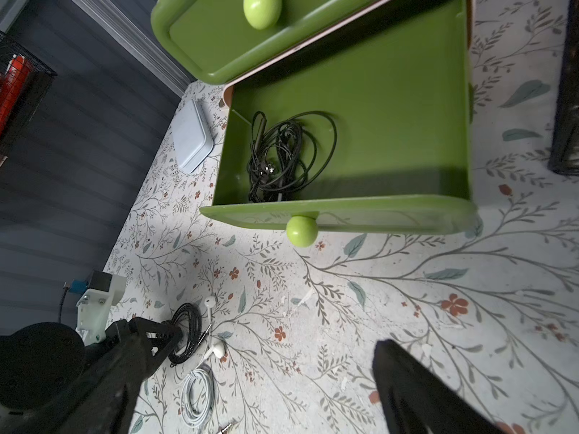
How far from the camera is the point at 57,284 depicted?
0.536 meters

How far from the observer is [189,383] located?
1.017ft

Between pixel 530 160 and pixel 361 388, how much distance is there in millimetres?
221

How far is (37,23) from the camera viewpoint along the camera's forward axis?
469 mm

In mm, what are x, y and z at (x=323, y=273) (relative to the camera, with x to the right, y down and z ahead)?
(35, 57, 274)

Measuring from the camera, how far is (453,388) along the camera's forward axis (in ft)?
0.633

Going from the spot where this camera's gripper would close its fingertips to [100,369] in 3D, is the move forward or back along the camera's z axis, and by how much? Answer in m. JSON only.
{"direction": "back", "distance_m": 0.026}

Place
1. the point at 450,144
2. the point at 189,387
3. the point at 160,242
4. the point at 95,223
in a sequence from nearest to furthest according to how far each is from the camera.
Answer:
the point at 450,144
the point at 189,387
the point at 160,242
the point at 95,223

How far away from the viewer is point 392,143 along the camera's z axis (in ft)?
0.642

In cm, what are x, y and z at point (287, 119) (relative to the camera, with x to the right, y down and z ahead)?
(-0.4, -9.5, 25.3)

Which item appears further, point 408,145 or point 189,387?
point 189,387

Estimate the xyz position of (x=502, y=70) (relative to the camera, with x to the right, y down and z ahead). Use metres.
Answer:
(0.199, -0.129, 0.254)

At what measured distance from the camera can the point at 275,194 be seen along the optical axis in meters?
0.235

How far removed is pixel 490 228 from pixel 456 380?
11.2cm

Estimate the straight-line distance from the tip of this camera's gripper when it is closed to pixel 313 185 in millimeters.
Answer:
153

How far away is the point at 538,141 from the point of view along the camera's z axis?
22.1 cm

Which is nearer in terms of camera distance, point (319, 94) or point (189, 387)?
point (319, 94)

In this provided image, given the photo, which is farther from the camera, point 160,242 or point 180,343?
point 160,242

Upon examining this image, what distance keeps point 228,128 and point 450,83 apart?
0.620 feet

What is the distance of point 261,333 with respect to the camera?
286 mm

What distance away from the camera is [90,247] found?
0.584 m

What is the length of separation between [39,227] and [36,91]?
291 mm

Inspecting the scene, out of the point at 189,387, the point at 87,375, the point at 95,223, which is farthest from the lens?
the point at 95,223

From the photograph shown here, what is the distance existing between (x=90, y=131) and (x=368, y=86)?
682mm

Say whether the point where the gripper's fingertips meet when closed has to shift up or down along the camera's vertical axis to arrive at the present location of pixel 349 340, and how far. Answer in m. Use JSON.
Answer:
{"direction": "down", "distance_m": 0.058}

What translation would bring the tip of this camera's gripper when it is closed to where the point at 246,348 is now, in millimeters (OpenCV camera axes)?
(-42, 97, 194)

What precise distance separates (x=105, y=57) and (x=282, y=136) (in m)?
0.656
